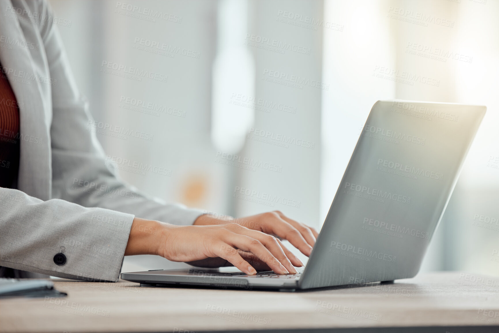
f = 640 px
The silver laptop sits 61.4 cm from the camera.
The spot at pixel (390, 279) sits 73.1 cm from the camera.
The spot at pixel (400, 155) sits 61.6 cm from the camera.
The spot at pixel (22, 55) sits 90.7 cm from the camera.
The spot at pixel (9, 241) sits 67.4 cm from the camera.
